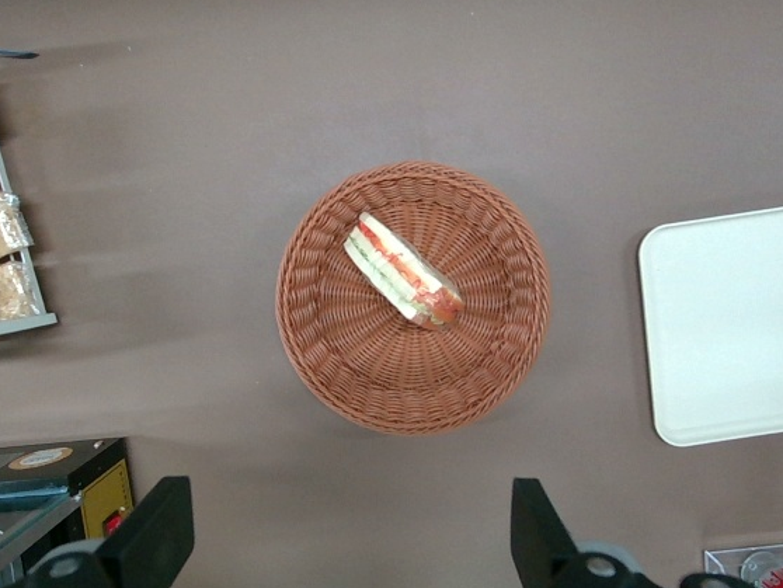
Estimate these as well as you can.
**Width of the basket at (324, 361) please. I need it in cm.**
29.3 cm.

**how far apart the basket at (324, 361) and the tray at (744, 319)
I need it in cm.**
49.0 cm.

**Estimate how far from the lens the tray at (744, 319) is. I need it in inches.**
24.9 in.

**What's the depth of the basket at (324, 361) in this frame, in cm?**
61.9 cm.

